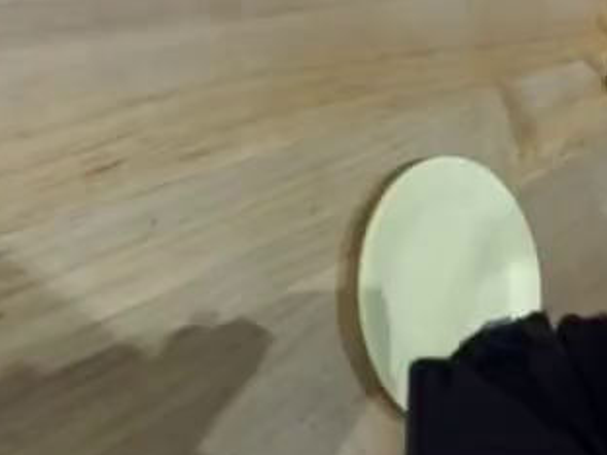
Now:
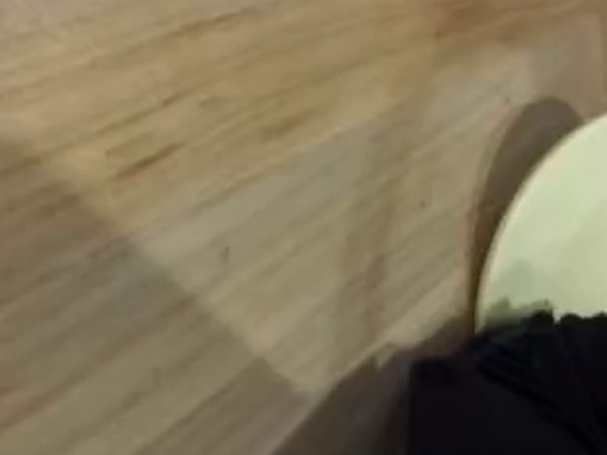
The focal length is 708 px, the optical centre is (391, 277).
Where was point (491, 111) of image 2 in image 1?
[379, 153]
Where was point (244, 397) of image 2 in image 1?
[168, 307]
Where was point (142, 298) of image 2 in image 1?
[100, 238]
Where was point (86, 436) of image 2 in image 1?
[65, 305]
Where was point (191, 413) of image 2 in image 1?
[131, 308]
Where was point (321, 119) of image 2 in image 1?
[225, 151]
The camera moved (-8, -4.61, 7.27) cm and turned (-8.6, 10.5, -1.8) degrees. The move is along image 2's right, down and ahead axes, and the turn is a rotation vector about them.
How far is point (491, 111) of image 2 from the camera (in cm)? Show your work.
In image 1: (379, 153)
Lens distortion: small
Without the rotation = (379, 153) rotated by (8.6, -10.5, 1.8) degrees = (250, 33)
Shift in x = 250 - 491 = -241 px
Pixels from centre = 250 - 391 = -141 px
Depth = (focal length × move right - pixels from centre × move ahead) / shift = (708 × (-8) - (-141) × 7.27) / (-241) = (-5664 - (-1025.07)) / (-241) = -4638.93 / (-241) = 19.2 cm
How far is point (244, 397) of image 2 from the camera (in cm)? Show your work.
In image 1: (168, 307)
Lens distortion: small
Without the rotation = (168, 307) rotated by (8.6, -10.5, 1.8) degrees = (14, 188)
Shift in x = 14 - 244 = -230 px
Pixels from centre = 14 - 391 = -377 px
Depth = (focal length × move right - pixels from centre × move ahead) / shift = (708 × (-8) - (-377) × 7.27) / (-230) = (-5664 - (-2740.79)) / (-230) = -2923.21 / (-230) = 12.7 cm
